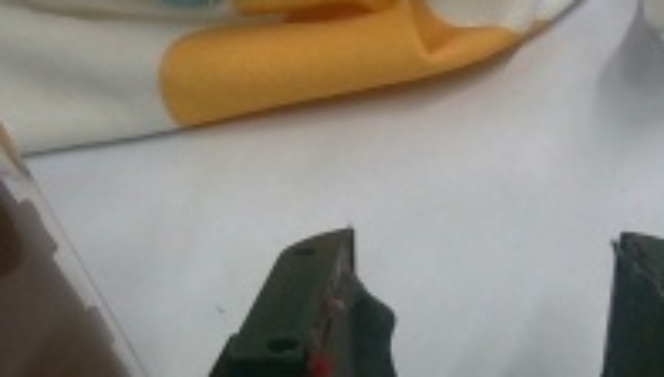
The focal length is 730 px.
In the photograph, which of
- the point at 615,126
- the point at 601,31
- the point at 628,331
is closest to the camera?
the point at 628,331

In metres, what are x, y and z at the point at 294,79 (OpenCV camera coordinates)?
(-0.008, -0.024, 0.168)

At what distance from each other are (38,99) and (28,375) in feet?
0.288

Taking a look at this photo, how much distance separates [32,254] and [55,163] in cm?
8.3

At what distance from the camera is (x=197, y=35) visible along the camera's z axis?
0.558ft

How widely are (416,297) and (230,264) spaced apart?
3.8cm

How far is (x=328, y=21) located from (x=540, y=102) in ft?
0.174

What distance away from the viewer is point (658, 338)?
7.9 cm

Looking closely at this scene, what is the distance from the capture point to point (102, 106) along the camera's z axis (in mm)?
172

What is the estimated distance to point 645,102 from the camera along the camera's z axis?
171 millimetres

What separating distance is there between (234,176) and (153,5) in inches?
1.61

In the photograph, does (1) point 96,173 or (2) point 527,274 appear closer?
(2) point 527,274

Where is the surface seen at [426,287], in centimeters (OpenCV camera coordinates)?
(1.9, 1.9, 14.0)

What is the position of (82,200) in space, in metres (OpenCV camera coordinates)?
(-0.054, 0.003, 0.167)

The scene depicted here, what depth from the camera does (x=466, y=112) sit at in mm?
174

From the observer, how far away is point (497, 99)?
0.176 metres

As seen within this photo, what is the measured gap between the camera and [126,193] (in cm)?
16.7

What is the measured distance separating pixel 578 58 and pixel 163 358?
12.3cm

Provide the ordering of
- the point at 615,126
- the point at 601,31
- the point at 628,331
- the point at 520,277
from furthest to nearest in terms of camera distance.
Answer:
1. the point at 601,31
2. the point at 615,126
3. the point at 520,277
4. the point at 628,331

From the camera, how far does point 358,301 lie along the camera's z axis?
9.1cm

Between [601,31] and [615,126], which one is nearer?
[615,126]

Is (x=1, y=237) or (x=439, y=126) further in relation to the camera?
(x=439, y=126)

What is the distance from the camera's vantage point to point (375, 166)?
16.5 cm
